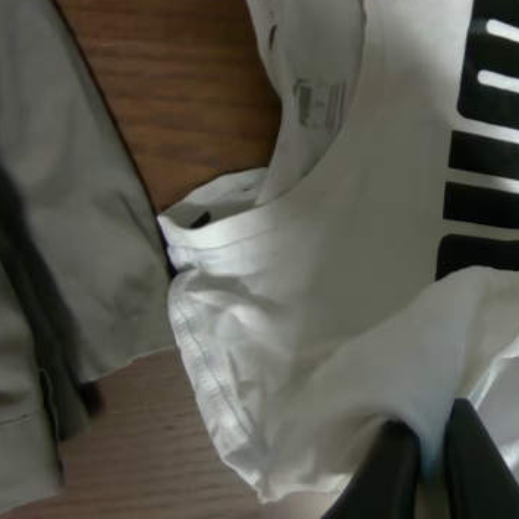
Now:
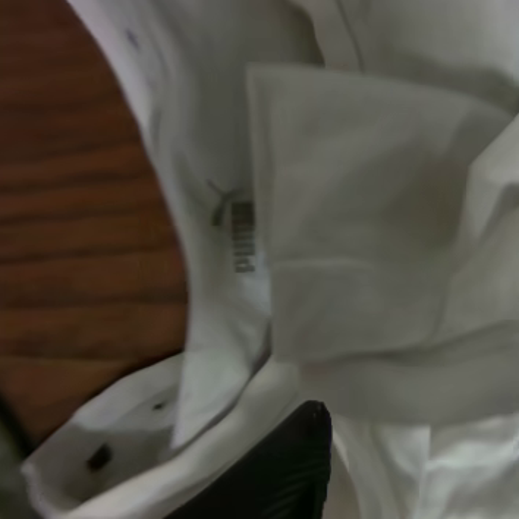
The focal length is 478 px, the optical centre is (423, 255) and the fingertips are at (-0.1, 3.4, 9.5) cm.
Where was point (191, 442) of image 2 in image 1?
[265, 203]
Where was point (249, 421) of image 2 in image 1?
[300, 193]
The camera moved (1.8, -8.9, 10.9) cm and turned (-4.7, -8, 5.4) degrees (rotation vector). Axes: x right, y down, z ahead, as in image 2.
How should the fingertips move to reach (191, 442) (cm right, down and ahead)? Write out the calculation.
Same point in image 1: (265, 203)
Lens distortion: small
With the camera's turn undone = (265, 203) rotated by (4.7, 8, -5.4) degrees = (329, 177)
Parallax in y = 177 - 442 = -265 px
Pixels from centre = 177 - 255 = -78 px
Depth = (focal length × move down - pixels from centre × move ahead) / parallax = (478 × (-8.9) - (-78) × 10.9) / (-265) = (-4254.2 - (-850.2)) / (-265) = -3404 / (-265) = 12.8 cm
Right of the camera = (x - centre x) × depth / focal length = (191 - 423) × 12.8 / 478 = -6.2 cm
Down from the camera = (y - centre y) × depth / focal length = (442 - 255) × 12.8 / 478 = 5.0 cm
From the fingertips = (right, down, depth) - fingertips = (-6.2, 5.0, 12.8) - (-0.1, 3.4, 9.5) = (-6.1, 1.6, 3.3) cm
Between the fingers? no
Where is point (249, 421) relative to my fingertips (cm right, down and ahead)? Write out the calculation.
Same point in image 1: (300, 193)
Lens distortion: small
With the camera's turn undone = (300, 193) rotated by (4.7, 8, -5.4) degrees = (361, 163)
Parallax in y = 163 - 421 = -258 px
Pixels from centre = 163 - 255 = -92 px
Depth = (focal length × move down - pixels from centre × move ahead) / parallax = (478 × (-8.9) - (-92) × 10.9) / (-258) = (-4254.2 - (-1002.8)) / (-258) = -3251.4 / (-258) = 12.6 cm
Right of the camera = (x - centre x) × depth / focal length = (249 - 423) × 12.6 / 478 = -4.6 cm
Down from the camera = (y - centre y) × depth / focal length = (421 - 255) × 12.6 / 478 = 4.4 cm
From the fingertips = (right, down, depth) - fingertips = (-4.6, 4.4, 12.6) - (-0.1, 3.4, 9.5) = (-4.5, 1.0, 3.1) cm
Between the fingers? no
